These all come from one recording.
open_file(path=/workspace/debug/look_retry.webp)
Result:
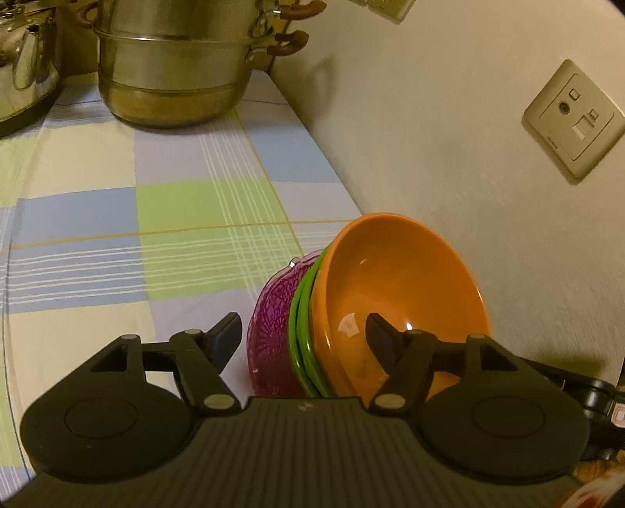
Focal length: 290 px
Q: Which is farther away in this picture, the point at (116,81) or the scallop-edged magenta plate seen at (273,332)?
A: From the camera's viewpoint, the farther of the point at (116,81) and the scallop-edged magenta plate seen at (273,332) is the point at (116,81).
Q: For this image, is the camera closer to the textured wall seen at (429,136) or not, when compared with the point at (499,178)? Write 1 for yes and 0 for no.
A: 0
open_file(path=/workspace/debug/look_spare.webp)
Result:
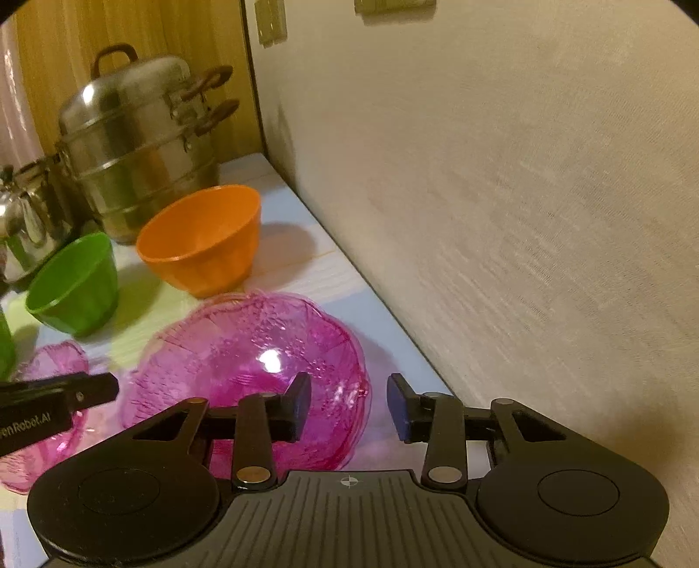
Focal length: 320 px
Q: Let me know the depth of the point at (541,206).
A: Relative to the camera, the point at (541,206) sits at a depth of 11.5 cm.
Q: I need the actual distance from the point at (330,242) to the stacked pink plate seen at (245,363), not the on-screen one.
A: Taking depth into account, the point at (330,242) and the stacked pink plate seen at (245,363) are 19.5 cm apart.
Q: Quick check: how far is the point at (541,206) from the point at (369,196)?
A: The distance separating the point at (541,206) and the point at (369,196) is roughly 18.3 cm.
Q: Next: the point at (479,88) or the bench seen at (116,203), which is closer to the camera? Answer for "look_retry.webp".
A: For the point at (479,88) versus the bench seen at (116,203), closer to the camera is the point at (479,88).
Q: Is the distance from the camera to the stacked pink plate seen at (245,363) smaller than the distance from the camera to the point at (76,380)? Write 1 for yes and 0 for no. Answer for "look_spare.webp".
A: 0
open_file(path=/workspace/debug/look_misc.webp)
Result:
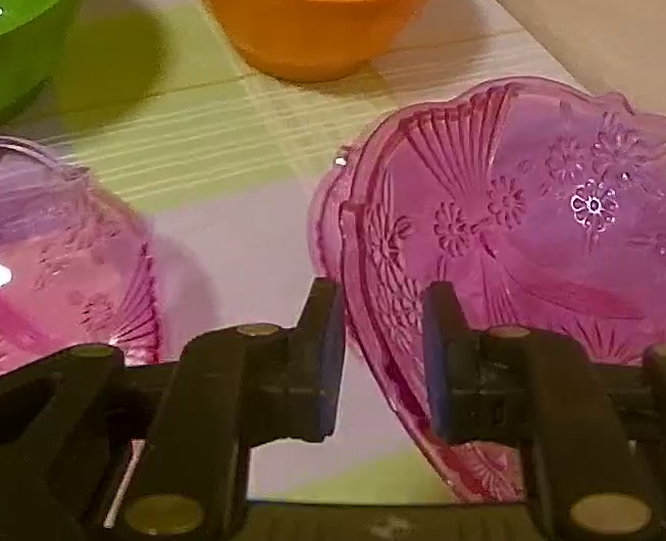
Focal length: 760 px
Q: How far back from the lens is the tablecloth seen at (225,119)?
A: Along the camera's viewing axis, the tablecloth seen at (225,119) is 39.7 cm out.
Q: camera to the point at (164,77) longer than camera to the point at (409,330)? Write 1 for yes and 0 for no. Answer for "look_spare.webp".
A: 1
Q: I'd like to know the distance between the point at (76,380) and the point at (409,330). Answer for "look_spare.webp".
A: Between the point at (76,380) and the point at (409,330), the distance is 25.9 cm.
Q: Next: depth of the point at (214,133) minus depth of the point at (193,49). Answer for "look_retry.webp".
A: The point at (214,133) is farther from the camera than the point at (193,49) by 12.9 cm.
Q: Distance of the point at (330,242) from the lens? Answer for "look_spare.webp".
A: The camera sees the point at (330,242) at a depth of 40.1 cm.
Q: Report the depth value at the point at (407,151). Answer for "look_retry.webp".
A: Relative to the camera, the point at (407,151) sits at a depth of 34.8 cm.
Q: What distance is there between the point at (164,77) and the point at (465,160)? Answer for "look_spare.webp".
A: The Euclidean distance from the point at (164,77) to the point at (465,160) measures 44.9 cm.
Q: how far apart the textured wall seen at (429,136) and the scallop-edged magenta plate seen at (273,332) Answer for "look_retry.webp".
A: Between the textured wall seen at (429,136) and the scallop-edged magenta plate seen at (273,332), the distance is 28.2 cm.
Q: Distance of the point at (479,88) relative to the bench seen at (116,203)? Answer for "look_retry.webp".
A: From the bench seen at (116,203) to the point at (479,88) it is 42.4 cm.
